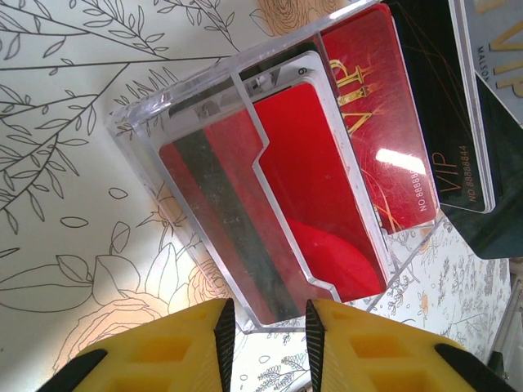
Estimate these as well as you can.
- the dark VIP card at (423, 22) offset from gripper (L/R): right by 2.0 inches
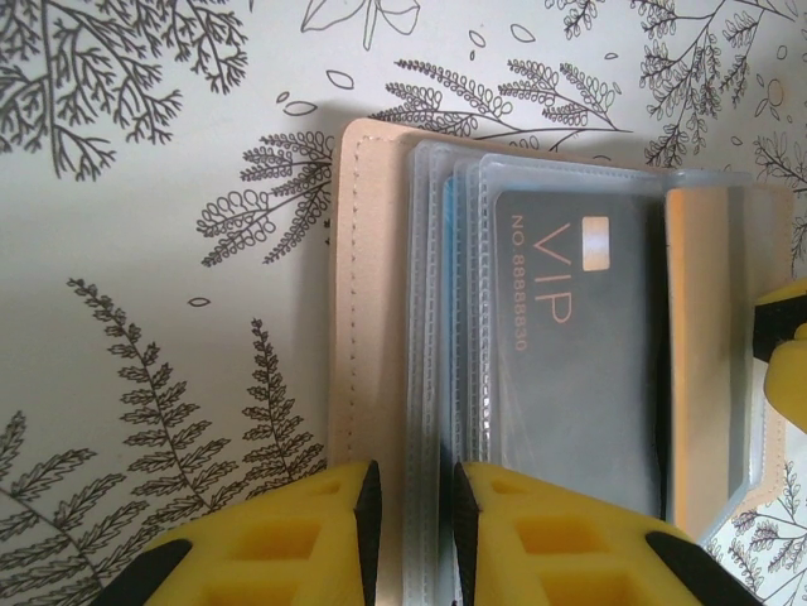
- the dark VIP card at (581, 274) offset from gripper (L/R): right by 1.3 inches
